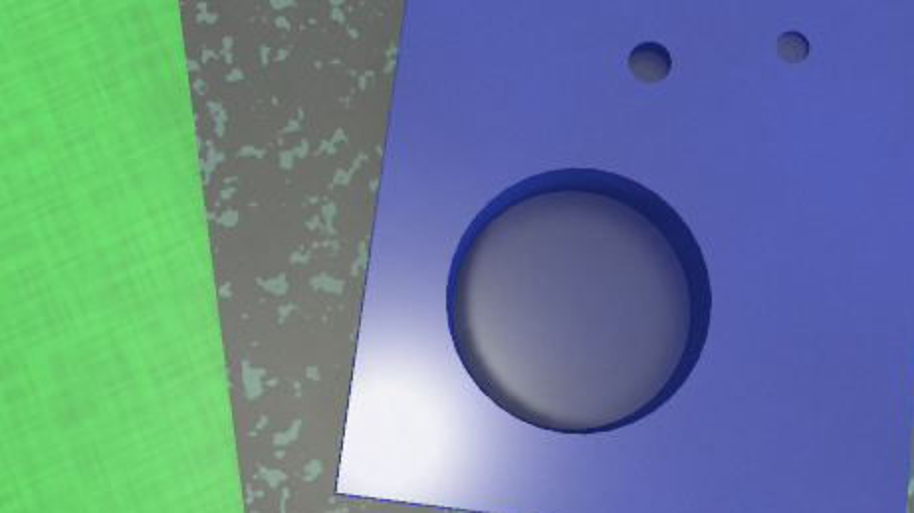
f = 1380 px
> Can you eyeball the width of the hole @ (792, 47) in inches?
0.3 inches
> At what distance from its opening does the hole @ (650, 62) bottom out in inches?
0.3 inches
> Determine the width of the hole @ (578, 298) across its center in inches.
2.0 inches
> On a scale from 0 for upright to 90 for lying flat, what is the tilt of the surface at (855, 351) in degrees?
90 deg
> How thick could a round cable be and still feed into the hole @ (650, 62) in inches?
0.3 inches
